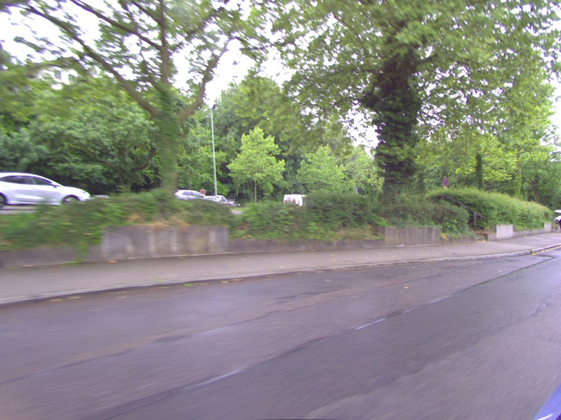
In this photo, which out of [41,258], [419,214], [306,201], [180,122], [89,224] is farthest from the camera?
[419,214]

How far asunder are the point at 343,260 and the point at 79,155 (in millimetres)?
43767

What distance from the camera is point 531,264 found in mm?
9528

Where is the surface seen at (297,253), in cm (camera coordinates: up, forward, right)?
(-119, 986, 49)

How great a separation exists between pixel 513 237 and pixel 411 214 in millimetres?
9243

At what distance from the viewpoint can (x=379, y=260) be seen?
9364 millimetres

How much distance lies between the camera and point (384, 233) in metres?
11.9

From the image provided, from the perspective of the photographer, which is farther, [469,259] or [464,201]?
[464,201]

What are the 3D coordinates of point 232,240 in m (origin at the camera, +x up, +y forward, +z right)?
(-0.79, 9.60, -1.30)

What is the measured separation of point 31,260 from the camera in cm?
731

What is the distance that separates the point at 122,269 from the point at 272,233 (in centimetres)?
420

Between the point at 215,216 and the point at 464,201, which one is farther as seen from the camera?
the point at 464,201

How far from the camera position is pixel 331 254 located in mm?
9804

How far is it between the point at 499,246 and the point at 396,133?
230 inches

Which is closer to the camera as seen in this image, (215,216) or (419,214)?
(215,216)

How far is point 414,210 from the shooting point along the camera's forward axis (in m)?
12.9

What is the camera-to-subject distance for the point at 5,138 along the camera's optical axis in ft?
115

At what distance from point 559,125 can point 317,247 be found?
30.5 m

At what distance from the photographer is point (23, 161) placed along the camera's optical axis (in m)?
35.3

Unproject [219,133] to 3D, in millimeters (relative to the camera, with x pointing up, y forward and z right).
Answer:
(13304, 63324, -10941)

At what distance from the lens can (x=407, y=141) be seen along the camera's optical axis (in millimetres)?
12219

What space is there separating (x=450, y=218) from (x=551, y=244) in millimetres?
4611

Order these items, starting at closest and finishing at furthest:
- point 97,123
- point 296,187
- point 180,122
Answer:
point 180,122, point 97,123, point 296,187
